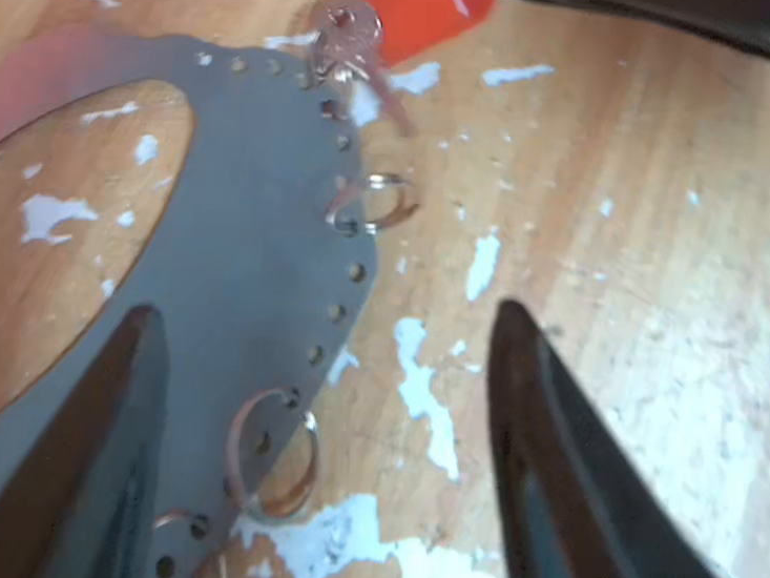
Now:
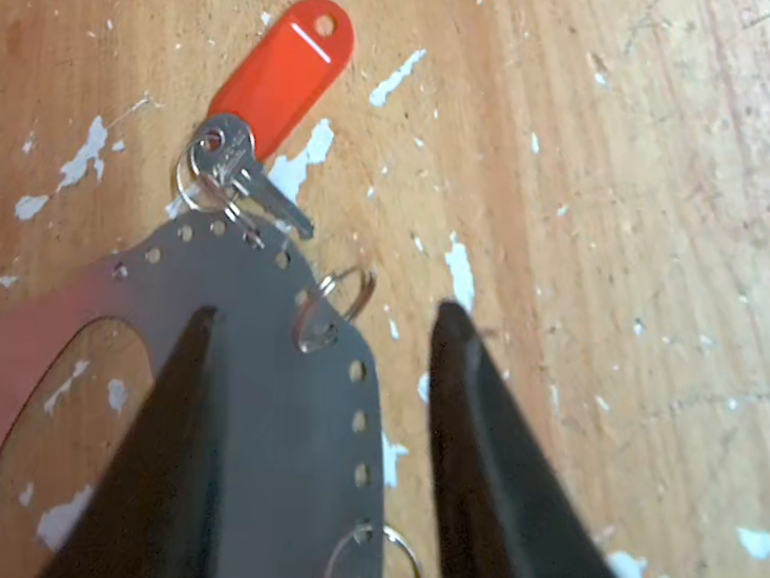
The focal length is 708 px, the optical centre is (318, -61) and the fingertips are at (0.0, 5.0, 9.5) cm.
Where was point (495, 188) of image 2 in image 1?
[551, 217]
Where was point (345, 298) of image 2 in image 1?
[377, 208]
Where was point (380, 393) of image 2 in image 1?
[363, 305]
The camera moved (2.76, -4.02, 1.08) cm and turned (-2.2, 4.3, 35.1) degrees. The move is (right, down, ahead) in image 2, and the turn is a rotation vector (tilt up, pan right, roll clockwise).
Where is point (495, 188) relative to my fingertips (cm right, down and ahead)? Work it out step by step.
In image 1: (551, 217)
Lens distortion: small
With the camera's turn undone = (551, 217) rotated by (2.2, -4.3, -35.1) degrees = (599, 19)
Shift in y = 19 − 188 = -169 px
Pixels from centre = 19 − (-61) = 80 px
Depth = (focal length × move down − pixels from centre × move ahead) ÷ shift = (708 × (-4.02) − 80 × 1.08) ÷ (-169) = (-2846.16 − 86.4) ÷ (-169) = -2932.56 ÷ (-169) = 17.4 cm
Right of the camera ≈ 4.3 cm
Down from the camera ≈ 5.7 cm
Offset = (right, down, depth) − fingertips = (4.3, 5.7, 17.4) − (0.0, 5.0, 9.5) = (4.3, 0.7, 7.9) cm
Between the fingers? no
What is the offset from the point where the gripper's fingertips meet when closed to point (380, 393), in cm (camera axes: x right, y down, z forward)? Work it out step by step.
In image 1: (363, 305)
Lens distortion: small
With the camera's turn undone = (363, 305) rotated by (2.2, -4.3, -35.1) degrees = (501, 195)
Shift in y = 195 − 393 = -198 px
Pixels from centre = 195 − (-61) = 256 px
Depth = (focal length × move down − pixels from centre × move ahead) ÷ shift = (708 × (-4.02) − 256 × 1.08) ÷ (-198) = (-2846.16 − 276.48) ÷ (-198) = -3122.64 ÷ (-198) = 15.8 cm
Right of the camera ≈ 1.4 cm
Down from the camera ≈ 9.5 cm
Offset = (right, down, depth) − fingertips = (1.4, 9.5, 15.8) − (0.0, 5.0, 9.5) = (1.4, 4.5, 6.3) cm
Between the fingers? no
